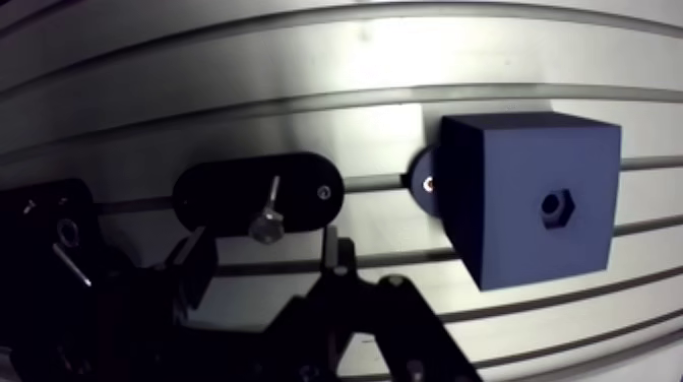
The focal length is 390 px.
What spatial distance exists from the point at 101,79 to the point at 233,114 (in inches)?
3.76

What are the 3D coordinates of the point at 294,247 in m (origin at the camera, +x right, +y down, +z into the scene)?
(-0.027, 0.028, 0.239)

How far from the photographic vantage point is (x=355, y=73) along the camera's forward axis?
0.207 metres

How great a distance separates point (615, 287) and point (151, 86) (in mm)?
365

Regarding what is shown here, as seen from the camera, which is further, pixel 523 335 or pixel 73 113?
pixel 523 335

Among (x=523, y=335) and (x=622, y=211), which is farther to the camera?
(x=523, y=335)

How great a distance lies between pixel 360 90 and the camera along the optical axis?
21.3cm

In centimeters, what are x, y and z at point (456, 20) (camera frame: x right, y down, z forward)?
(6.8, -10.2, 19.6)

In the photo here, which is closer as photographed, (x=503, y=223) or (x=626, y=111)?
(x=503, y=223)

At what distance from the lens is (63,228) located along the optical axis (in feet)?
0.760

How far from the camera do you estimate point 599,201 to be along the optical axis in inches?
6.00

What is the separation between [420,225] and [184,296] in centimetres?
14.8

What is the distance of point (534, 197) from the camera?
15.3 centimetres

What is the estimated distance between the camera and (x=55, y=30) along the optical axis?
197 mm

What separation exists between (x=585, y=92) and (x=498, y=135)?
12.3 centimetres

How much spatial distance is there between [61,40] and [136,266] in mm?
170

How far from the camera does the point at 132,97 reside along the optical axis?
212 mm

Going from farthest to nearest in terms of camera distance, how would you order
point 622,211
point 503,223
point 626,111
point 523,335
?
point 523,335, point 622,211, point 626,111, point 503,223

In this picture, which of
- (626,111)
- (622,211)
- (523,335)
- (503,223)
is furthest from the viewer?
(523,335)

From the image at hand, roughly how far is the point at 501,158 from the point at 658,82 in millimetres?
181

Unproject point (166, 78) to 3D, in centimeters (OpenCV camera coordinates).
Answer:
(-10.2, -7.4, 20.9)

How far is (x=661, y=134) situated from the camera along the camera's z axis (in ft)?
0.683

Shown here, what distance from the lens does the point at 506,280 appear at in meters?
0.165
